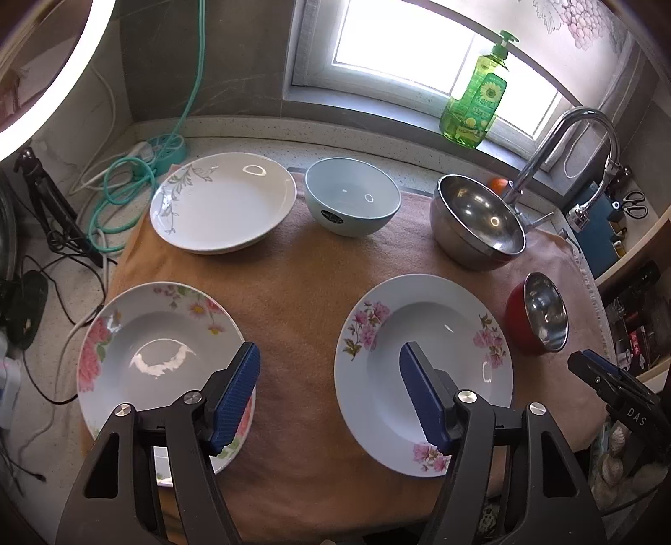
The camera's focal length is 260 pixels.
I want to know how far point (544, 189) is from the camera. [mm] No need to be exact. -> 500 millimetres
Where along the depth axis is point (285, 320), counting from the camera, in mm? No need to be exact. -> 239 millimetres
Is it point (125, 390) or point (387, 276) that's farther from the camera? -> point (387, 276)
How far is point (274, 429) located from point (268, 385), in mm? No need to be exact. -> 40 millimetres
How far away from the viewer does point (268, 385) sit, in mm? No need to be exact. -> 206 millimetres
